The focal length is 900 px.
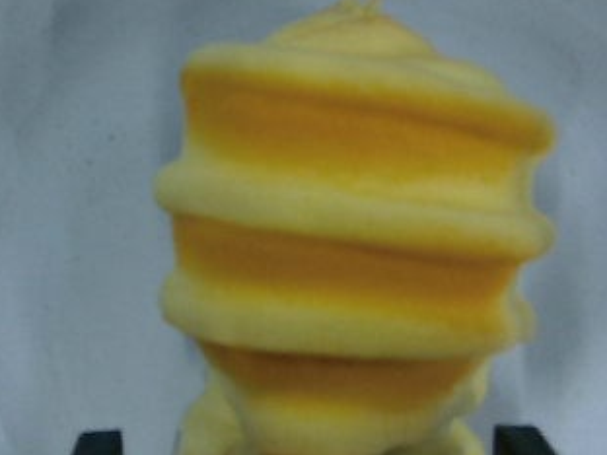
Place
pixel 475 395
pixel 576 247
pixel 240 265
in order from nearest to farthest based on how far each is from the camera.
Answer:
pixel 240 265, pixel 475 395, pixel 576 247

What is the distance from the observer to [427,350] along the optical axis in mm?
131

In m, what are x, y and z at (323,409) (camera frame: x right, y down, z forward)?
(0.003, 0.025, 0.130)

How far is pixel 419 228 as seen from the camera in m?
0.13

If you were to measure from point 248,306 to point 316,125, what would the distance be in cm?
2.7

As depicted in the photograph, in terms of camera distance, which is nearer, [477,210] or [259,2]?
[477,210]

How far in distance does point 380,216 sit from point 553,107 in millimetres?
60

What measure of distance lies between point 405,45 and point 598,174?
0.183ft

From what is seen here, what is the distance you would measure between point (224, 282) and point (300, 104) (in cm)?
2.8

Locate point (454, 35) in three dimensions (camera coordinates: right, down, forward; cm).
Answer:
(2.8, -3.5, 16.6)

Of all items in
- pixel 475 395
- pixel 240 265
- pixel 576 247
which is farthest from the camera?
pixel 576 247

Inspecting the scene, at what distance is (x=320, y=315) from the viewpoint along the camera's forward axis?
0.13 meters

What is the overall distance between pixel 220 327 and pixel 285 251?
14 mm

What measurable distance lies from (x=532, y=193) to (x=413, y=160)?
2.17 inches

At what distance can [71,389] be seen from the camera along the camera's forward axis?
0.19 m

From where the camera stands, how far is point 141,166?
0.17m

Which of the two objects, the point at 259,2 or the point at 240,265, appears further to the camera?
the point at 259,2

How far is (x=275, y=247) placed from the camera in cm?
12.8

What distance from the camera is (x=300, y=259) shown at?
127 millimetres

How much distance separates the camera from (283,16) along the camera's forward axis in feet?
0.55

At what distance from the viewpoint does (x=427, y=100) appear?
127mm

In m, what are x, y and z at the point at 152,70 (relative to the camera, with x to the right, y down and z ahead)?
(-0.029, -0.030, 0.169)
